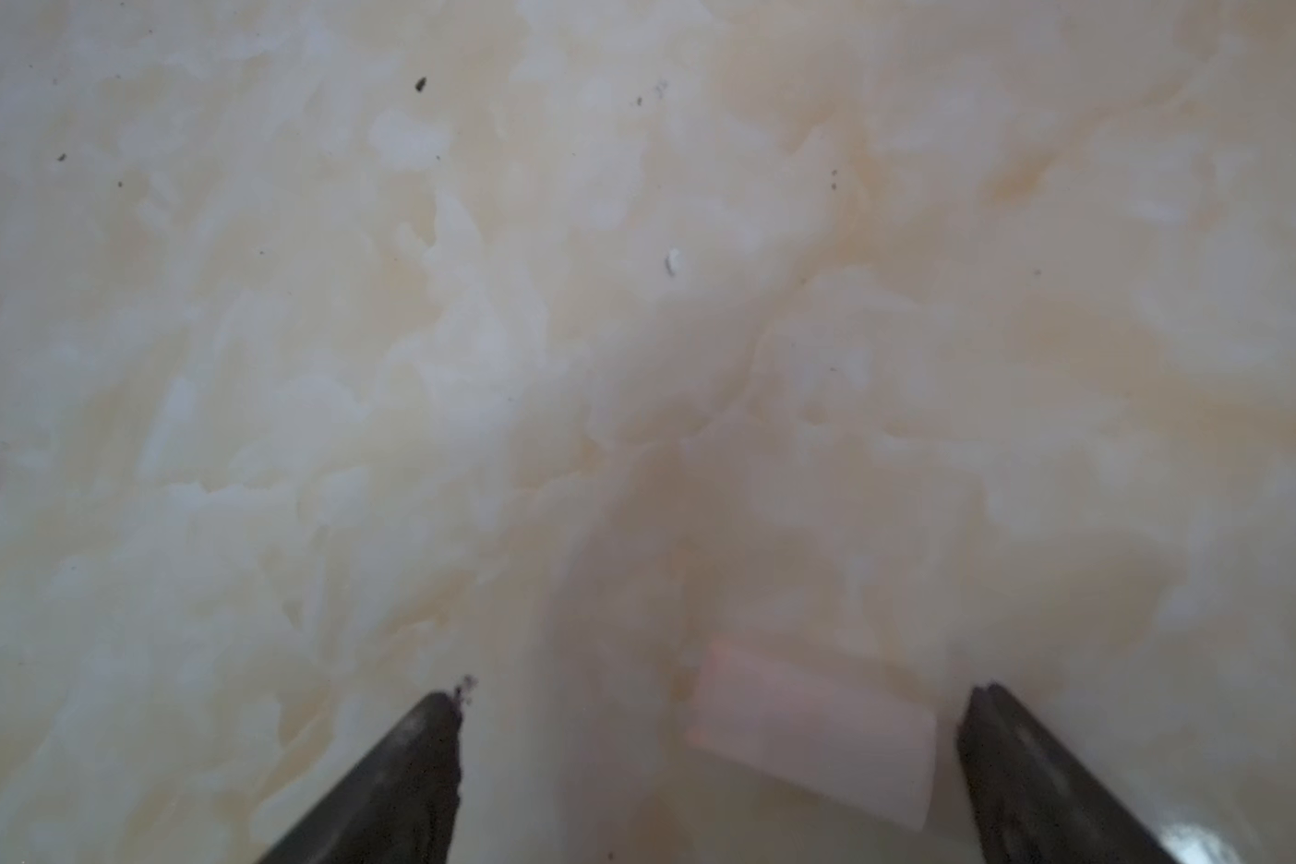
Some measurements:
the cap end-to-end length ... 0.040 m
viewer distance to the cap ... 0.103 m
